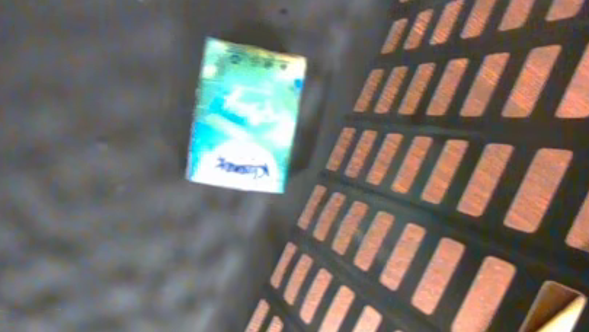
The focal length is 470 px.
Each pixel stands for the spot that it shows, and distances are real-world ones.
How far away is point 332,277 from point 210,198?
0.092m

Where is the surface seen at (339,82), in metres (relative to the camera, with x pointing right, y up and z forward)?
(0.027, 0.049, 0.283)

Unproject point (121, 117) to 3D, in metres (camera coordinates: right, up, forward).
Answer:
(-0.093, 0.026, 0.256)

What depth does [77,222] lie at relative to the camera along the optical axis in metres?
0.255

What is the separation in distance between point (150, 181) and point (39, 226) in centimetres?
6.2

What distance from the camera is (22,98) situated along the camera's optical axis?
0.243m

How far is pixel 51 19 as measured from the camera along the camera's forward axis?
0.800 feet

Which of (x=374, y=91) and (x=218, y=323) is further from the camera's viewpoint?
(x=218, y=323)

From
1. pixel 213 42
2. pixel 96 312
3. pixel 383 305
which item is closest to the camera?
pixel 383 305

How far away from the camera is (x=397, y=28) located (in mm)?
261

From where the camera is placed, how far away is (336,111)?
284 millimetres

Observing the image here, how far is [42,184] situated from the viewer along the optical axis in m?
0.249

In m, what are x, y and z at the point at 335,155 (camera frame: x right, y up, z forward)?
(0.023, 0.006, 0.268)

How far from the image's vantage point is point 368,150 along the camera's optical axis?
240 millimetres

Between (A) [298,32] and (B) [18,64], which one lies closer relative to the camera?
(B) [18,64]

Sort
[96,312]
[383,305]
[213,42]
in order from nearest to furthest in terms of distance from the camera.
[383,305], [213,42], [96,312]

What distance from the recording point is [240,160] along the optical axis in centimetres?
24.5

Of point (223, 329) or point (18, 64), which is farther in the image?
point (223, 329)

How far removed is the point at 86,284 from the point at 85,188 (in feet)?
0.177

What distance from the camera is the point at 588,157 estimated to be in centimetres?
13.2

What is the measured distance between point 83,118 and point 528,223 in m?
0.217

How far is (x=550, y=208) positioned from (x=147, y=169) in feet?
0.657

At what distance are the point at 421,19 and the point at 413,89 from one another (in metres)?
0.040
